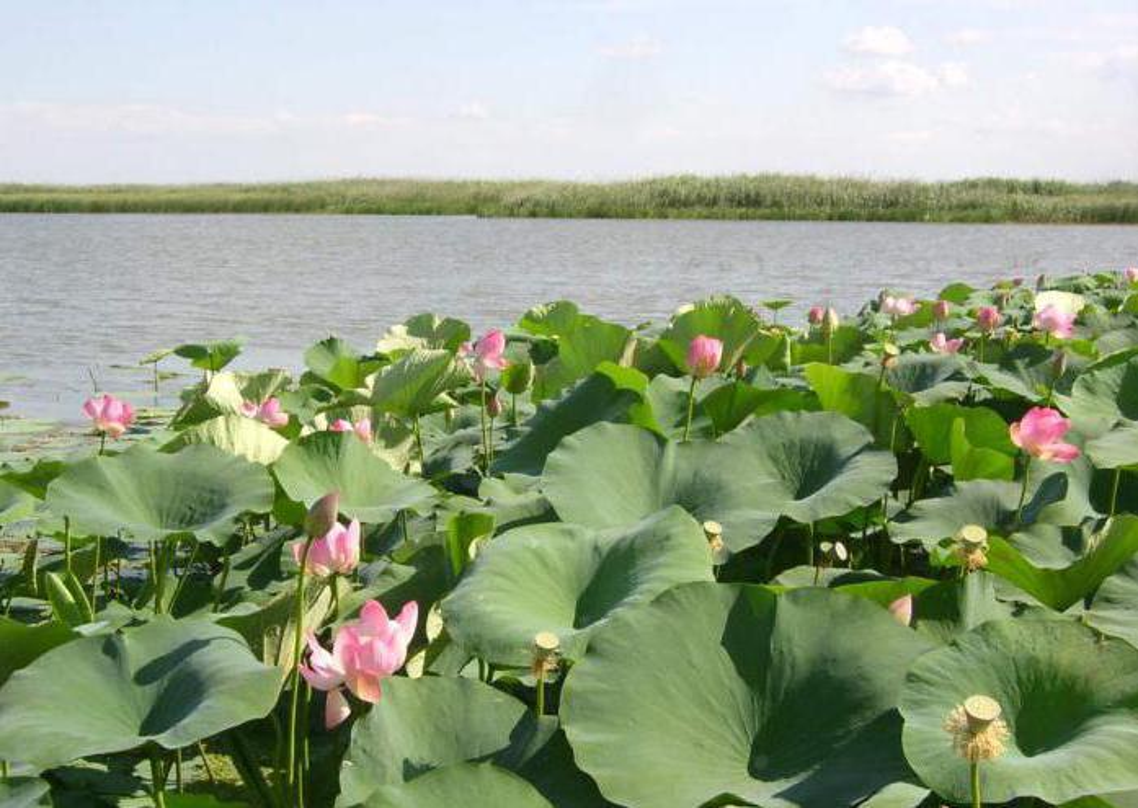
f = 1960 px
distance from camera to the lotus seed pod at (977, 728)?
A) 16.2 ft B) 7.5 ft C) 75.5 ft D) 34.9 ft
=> B
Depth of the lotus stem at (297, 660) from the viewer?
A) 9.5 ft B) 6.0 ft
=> A
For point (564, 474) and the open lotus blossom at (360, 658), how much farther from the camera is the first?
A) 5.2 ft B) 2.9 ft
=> B
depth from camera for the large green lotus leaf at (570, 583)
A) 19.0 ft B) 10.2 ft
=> B
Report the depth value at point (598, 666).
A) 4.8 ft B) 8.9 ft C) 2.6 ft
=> B
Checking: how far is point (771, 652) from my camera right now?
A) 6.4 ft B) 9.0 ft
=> B
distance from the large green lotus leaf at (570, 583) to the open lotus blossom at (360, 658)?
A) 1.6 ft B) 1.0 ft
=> A
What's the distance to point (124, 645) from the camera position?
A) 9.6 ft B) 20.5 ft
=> A
